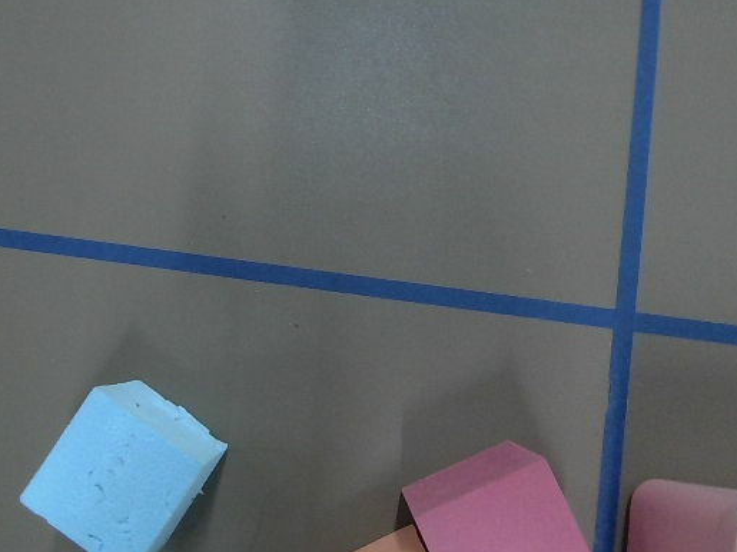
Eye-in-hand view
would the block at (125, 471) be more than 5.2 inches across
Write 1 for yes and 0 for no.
0

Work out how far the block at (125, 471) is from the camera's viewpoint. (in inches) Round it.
11 inches

